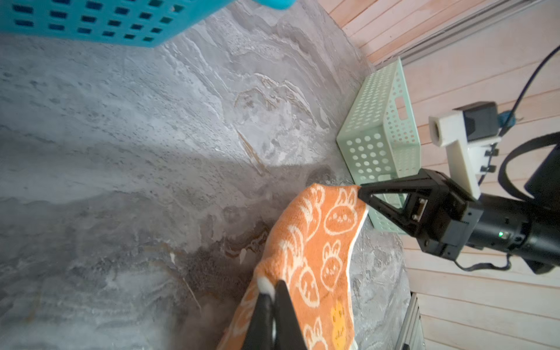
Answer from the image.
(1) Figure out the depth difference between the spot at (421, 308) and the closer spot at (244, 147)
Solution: Roughly 47.5 cm.
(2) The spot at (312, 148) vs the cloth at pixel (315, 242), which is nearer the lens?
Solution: The cloth at pixel (315, 242).
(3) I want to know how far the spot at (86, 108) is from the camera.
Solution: Roughly 11.6 cm.
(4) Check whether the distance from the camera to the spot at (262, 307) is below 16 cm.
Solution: Yes.
